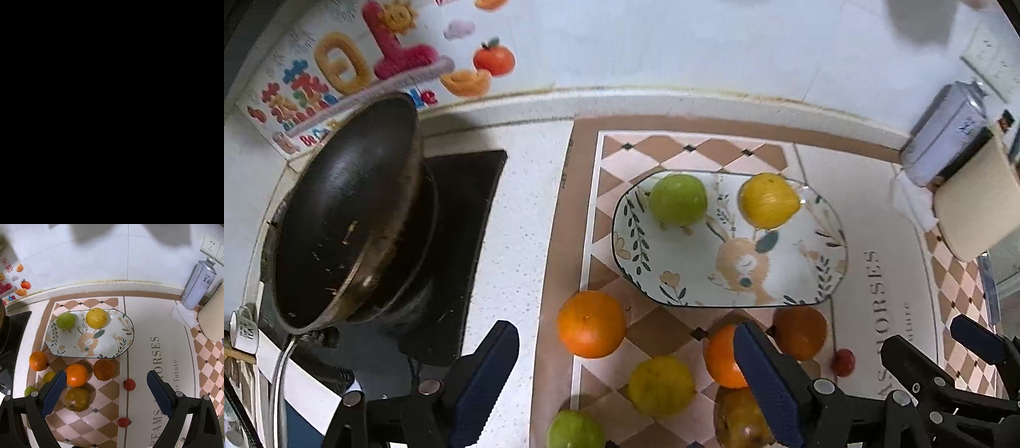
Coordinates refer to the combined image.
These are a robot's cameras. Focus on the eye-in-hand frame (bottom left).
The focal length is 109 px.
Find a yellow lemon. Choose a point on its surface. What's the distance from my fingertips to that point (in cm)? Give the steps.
Where the fingertips would meet: at (107, 371), depth ≈ 12.9 cm
Yellow lemon: at (96, 318), depth ≈ 28.5 cm
Forward = object depth - fingertip depth = 28.5 - 12.9 = 15.6 cm
Right of the fingertips ≈ -2.6 cm
Down from the fingertips ≈ -9.7 cm
Distance = √(forward² + right² + down²) = √(15.6² + (-2.6)² + (-9.7)²) = 18.6 cm
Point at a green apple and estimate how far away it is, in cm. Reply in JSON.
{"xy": [66, 320], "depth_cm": 30.6}
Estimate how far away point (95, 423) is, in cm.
23.0
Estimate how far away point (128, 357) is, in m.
0.299
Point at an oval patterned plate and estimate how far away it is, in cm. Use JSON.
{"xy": [117, 345], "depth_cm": 30.6}
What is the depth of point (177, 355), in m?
0.285
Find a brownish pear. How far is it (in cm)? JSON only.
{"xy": [76, 399], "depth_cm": 21.3}
